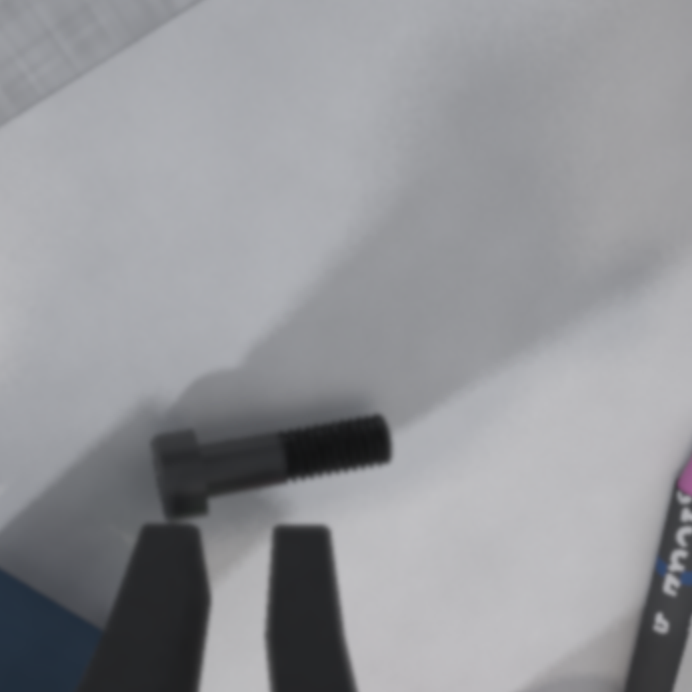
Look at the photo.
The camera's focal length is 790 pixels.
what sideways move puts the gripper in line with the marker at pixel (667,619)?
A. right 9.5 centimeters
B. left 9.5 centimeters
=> A
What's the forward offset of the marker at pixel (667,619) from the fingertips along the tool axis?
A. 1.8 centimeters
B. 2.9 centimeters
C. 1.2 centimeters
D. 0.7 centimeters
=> B
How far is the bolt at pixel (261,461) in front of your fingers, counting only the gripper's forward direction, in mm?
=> 16 millimeters
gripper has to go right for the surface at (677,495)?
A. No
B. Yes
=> B
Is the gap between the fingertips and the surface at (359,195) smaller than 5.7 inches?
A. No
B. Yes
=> B
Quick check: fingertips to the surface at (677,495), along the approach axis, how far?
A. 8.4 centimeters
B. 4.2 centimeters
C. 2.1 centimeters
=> B
